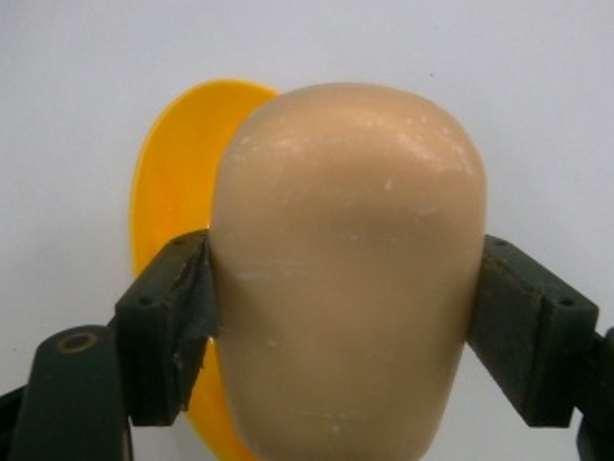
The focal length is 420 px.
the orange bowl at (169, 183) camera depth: 126 millimeters
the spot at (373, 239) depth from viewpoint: 78 millimeters
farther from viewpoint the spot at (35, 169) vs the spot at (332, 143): the spot at (35, 169)
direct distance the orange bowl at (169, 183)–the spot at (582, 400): 113 millimeters
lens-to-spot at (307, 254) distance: 79 millimeters
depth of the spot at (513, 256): 87 millimeters
